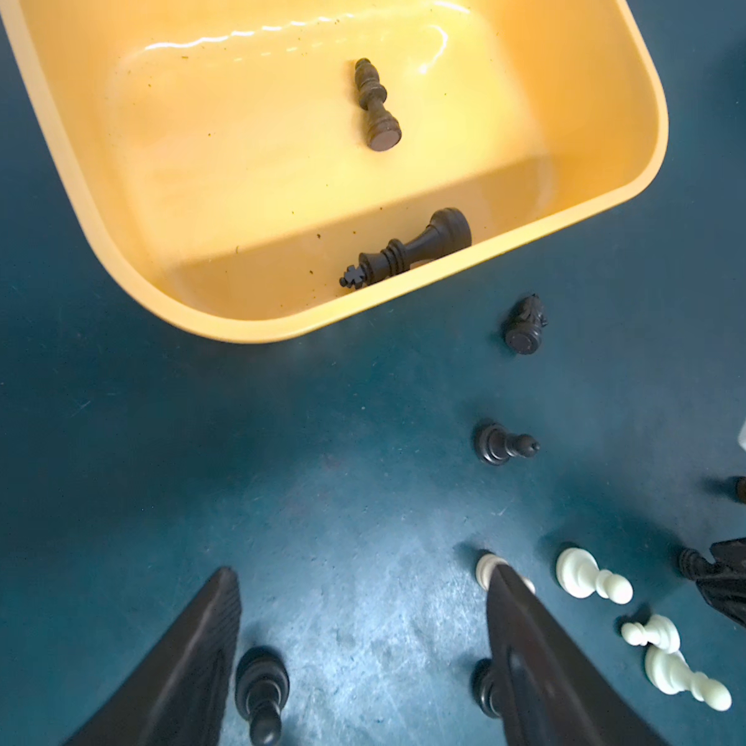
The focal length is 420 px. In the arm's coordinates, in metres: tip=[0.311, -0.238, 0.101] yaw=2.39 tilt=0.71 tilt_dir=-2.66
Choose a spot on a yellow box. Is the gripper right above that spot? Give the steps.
Yellow box: at (227, 182)
Where the gripper would land: (304, 531)
Gap right in the picture ≈ -0.040 m
Gap up in the picture ≈ 0.145 m
Picture right, in the arm's axes = (cos(yaw), sin(yaw)) = (cos(2.39), sin(2.39)) = (-0.731, 0.683)
Picture up, in the arm's axes = (-sin(yaw), cos(yaw)) = (-0.683, -0.731)
Move = gap right * picture right + gap up * picture up = -0.040 * (-0.731, 0.683) + 0.145 * (-0.683, -0.731) = (-0.070, -0.133) m
New position = tip + move = (0.311, -0.238) + (-0.070, -0.133) = (0.241, -0.371) m
Length of the move = sqrt((-0.070)^2 + (-0.133)^2) = 0.150 m
Lined up (within 0.02 m)? 0.150 >= 0.02, so no
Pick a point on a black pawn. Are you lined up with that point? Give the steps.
Black pawn: at (497, 444)
Where the gripper would land: (304, 531)
Gap right in the picture ≈ 0.090 m
Gap up in the picture ≈ 0.035 m
Picture right, in the arm's axes = (cos(yaw), sin(yaw)) = (cos(2.39), sin(2.39)) = (-0.731, 0.683)
Picture up, in the arm's axes = (-sin(yaw), cos(yaw)) = (-0.683, -0.731)
Move = gap right * picture right + gap up * picture up = 0.090 * (-0.731, 0.683) + 0.035 * (-0.683, -0.731) = (-0.090, 0.036) m
New position = tip + move = (0.311, -0.238) + (-0.090, 0.036) = (0.221, -0.202) m
Length of the move = sqrt((-0.090)^2 + 0.036^2) = 0.097 m
Lined up (within 0.02 m)? 0.097 >= 0.02, so no
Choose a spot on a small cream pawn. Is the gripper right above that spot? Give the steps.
Small cream pawn: at (658, 633)
Where the gripper would land: (304, 531)
Gap right in the picture ≈ 0.177 m
Gap up in the picture ≈ -0.052 m
Picture right, in the arm's axes = (cos(yaw), sin(yaw)) = (cos(2.39), sin(2.39)) = (-0.731, 0.683)
Picture up, in the arm's axes = (-sin(yaw), cos(yaw)) = (-0.683, -0.731)
Move = gap right * picture right + gap up * picture up = 0.177 * (-0.731, 0.683) + (-0.052) * (-0.683, -0.731) = (-0.094, 0.159) m
New position = tip + move = (0.311, -0.238) + (-0.094, 0.159) = (0.217, -0.079) m
Length of the move = sqrt((-0.094)^2 + 0.159^2) = 0.185 m
Lined up (within 0.02 m)? 0.185 >= 0.02, so no
